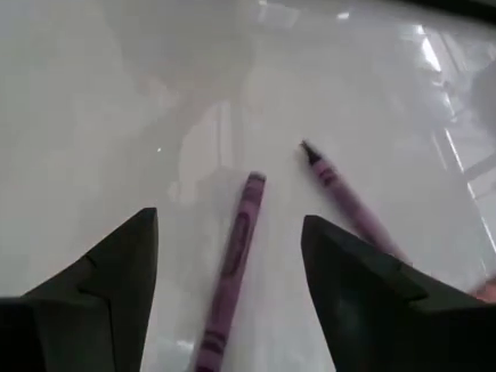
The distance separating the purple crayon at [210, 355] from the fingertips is 51 millimetres.
